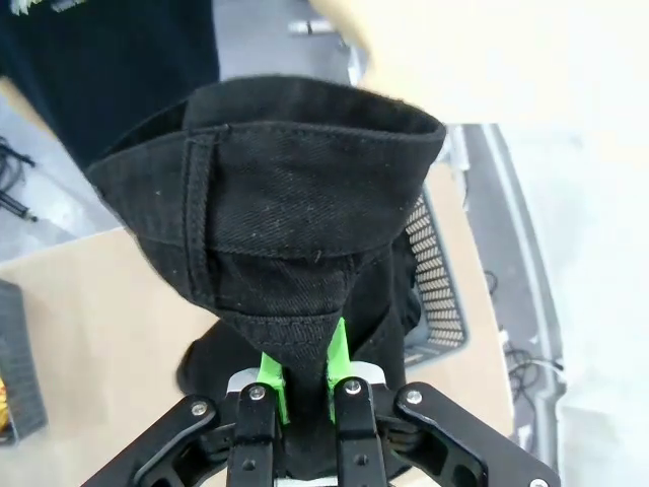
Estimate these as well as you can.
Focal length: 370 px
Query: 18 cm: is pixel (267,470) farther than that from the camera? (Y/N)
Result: N
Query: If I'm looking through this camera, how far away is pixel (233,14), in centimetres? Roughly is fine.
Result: about 175 cm
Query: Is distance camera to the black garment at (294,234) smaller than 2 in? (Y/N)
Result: N
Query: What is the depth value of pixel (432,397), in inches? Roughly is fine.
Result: about 4 in
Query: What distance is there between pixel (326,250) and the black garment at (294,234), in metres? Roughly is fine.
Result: about 0.01 m
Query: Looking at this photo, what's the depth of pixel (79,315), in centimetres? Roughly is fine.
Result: about 56 cm
